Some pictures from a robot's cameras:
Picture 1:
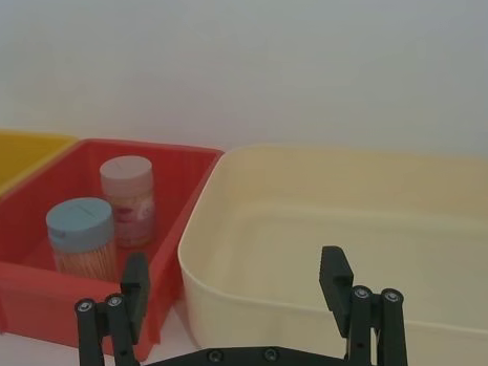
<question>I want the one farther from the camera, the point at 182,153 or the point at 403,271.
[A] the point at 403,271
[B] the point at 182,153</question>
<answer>[B]</answer>
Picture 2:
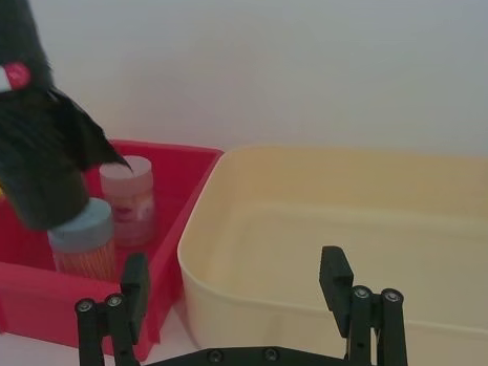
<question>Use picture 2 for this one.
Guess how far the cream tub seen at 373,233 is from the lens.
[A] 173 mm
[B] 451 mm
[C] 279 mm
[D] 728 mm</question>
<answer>[B]</answer>
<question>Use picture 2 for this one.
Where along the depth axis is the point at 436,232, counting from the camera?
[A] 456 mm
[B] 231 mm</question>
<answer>[A]</answer>
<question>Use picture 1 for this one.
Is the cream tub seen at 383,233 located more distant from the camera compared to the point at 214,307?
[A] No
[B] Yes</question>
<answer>[B]</answer>
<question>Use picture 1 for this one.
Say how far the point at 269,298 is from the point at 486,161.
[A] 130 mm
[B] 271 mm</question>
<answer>[B]</answer>
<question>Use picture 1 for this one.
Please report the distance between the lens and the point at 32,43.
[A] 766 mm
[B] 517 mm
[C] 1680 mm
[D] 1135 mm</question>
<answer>[B]</answer>
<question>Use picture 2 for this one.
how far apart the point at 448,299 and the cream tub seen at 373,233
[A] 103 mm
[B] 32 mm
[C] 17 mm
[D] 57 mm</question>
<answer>[A]</answer>
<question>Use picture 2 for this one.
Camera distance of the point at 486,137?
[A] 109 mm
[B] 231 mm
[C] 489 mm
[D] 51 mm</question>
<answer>[C]</answer>
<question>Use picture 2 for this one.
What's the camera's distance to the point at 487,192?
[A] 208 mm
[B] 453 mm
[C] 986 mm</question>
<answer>[B]</answer>
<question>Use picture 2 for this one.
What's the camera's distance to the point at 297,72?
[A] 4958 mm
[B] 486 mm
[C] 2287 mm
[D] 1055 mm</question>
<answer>[B]</answer>
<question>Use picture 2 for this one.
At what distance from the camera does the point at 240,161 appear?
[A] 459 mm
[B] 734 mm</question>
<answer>[A]</answer>
